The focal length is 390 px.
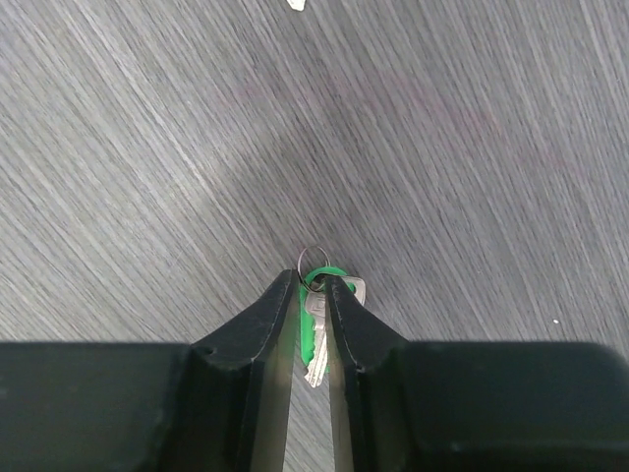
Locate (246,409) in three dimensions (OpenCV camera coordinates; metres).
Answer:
(-0.010, 0.025, 0.055)

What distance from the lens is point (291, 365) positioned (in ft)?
0.401

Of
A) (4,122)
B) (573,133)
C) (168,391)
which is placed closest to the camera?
(168,391)

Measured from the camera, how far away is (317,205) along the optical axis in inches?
5.91

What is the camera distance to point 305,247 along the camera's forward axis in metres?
0.154

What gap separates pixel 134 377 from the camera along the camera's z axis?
0.106 feet

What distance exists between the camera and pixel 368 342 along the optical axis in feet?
0.259

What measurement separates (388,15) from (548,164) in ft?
0.293

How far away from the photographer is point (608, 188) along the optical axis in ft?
0.543

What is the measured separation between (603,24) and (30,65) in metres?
0.207

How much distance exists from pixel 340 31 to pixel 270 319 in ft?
0.337

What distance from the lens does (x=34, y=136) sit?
0.427 ft

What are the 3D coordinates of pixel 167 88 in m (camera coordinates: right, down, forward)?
(-0.051, -0.051, 0.132)

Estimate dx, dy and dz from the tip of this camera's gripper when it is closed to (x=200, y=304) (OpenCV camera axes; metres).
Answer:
(-0.044, 0.010, 0.005)

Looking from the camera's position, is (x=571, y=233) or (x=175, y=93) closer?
(x=175, y=93)

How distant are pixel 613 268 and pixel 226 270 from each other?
17.5 centimetres

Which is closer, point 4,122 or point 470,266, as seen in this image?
point 4,122

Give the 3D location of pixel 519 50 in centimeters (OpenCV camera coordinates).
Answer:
(7.8, -7.0, 14.5)

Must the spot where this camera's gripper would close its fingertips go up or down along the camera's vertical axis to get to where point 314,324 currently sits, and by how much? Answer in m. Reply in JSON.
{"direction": "down", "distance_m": 0.019}

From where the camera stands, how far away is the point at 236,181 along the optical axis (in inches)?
5.65

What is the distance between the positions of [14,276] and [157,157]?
70mm

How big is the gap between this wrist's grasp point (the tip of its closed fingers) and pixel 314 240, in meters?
0.017

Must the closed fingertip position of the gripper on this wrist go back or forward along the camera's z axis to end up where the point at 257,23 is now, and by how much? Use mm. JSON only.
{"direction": "back", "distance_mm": 19}

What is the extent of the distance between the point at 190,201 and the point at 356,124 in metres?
0.068

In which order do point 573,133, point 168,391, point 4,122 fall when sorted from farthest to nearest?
point 573,133
point 4,122
point 168,391

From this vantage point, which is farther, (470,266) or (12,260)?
(470,266)

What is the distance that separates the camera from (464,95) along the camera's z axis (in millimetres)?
147
